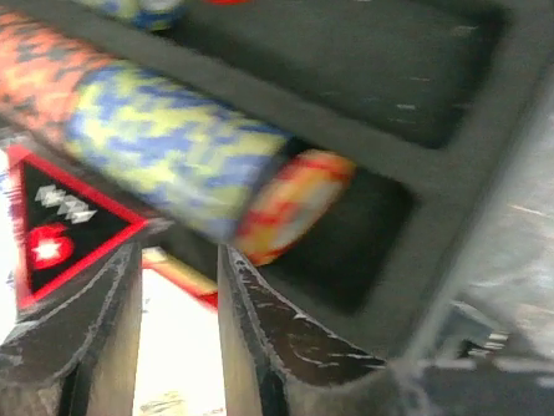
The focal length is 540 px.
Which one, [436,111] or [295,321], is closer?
[295,321]

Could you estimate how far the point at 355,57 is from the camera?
17.8cm

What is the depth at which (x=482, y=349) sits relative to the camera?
0.153m

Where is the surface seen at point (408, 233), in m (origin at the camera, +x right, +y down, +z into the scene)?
(0.034, 0.007, 0.152)

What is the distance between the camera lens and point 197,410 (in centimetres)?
16.6

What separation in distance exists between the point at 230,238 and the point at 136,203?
3.7 centimetres

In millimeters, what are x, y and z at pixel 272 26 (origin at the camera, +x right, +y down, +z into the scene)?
(-2, -63, 186)

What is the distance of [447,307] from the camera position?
0.150 meters

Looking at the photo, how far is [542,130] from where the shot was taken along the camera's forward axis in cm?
14.2

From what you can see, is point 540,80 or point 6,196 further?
point 6,196

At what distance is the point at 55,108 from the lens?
0.556 feet

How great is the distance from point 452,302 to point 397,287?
1.4 cm

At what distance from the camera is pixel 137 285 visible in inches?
4.83

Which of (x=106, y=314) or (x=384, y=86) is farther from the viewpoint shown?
(x=384, y=86)

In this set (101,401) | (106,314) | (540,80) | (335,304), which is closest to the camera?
(101,401)

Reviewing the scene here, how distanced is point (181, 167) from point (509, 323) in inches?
5.00

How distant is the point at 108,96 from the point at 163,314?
2.80 inches

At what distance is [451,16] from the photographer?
6.62 inches

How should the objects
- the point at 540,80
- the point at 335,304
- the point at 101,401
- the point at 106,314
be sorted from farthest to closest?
the point at 335,304, the point at 540,80, the point at 106,314, the point at 101,401

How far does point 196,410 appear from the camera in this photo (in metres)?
0.166

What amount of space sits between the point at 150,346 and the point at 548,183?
14.2 cm

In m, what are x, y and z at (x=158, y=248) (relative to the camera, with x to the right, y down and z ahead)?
(-0.039, 0.013, 0.172)
